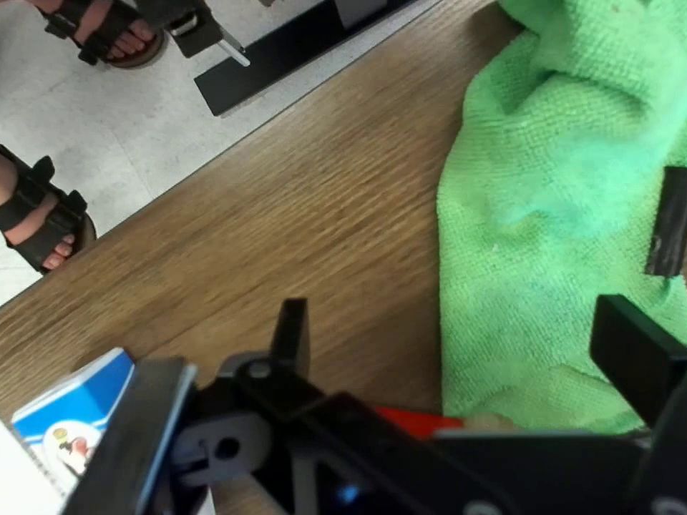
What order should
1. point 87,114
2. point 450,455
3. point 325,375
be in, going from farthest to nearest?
point 87,114 > point 325,375 > point 450,455

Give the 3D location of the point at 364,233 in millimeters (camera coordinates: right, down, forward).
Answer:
(10, -12, 254)

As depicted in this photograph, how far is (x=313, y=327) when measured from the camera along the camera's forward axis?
10.42 inches

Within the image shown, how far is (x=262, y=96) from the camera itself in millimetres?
958

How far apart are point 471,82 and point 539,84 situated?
0.095 feet

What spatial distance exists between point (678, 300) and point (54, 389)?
0.927 ft

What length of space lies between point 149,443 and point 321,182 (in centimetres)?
17.5

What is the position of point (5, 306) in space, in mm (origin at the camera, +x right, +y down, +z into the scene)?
(-176, 26, 281)

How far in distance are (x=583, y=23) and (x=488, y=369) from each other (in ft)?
0.507

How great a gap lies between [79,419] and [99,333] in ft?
0.173

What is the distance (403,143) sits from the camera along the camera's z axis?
9.61 inches

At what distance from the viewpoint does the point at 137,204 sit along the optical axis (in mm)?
1029

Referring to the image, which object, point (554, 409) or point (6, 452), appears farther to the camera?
point (6, 452)

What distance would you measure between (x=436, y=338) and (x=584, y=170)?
10.5 centimetres

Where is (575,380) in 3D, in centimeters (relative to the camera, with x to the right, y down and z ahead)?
(11.2, 6.0, 24.9)

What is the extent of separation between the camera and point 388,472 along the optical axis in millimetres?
78

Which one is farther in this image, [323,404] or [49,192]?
[49,192]

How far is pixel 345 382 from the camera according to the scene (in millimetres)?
268

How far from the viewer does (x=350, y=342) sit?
26.4cm

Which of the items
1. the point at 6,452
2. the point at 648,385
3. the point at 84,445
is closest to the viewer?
the point at 648,385

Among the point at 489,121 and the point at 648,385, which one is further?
the point at 489,121

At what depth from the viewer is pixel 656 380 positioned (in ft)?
0.413

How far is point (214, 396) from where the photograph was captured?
11.5cm
